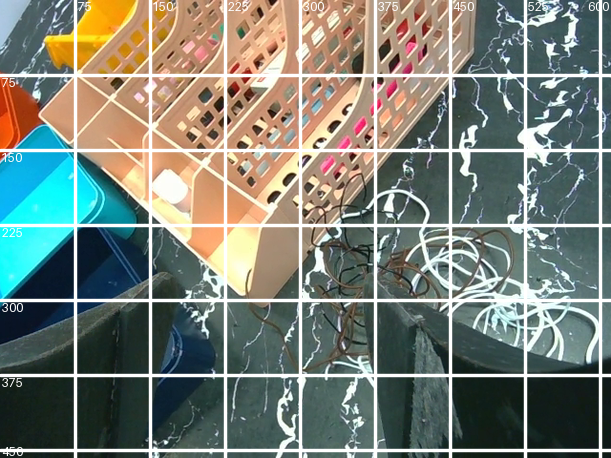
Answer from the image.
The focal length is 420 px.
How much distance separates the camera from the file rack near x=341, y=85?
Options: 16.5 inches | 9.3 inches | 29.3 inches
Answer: 16.5 inches
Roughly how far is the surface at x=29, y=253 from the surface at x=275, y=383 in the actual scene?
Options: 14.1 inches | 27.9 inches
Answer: 14.1 inches
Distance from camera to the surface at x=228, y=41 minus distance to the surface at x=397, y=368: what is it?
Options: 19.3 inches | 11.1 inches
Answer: 11.1 inches
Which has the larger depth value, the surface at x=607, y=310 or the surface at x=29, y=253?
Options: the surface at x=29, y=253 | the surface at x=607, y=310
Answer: the surface at x=29, y=253
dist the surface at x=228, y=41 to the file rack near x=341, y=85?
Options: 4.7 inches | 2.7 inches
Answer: 4.7 inches
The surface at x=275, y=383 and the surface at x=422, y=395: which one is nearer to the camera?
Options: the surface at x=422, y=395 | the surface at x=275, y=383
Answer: the surface at x=422, y=395
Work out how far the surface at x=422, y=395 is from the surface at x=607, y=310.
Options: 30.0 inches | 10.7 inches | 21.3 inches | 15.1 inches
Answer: 10.7 inches
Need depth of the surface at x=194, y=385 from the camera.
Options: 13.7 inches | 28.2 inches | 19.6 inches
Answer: 13.7 inches
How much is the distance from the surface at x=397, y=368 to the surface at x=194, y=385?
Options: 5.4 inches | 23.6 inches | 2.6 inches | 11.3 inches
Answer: 11.3 inches
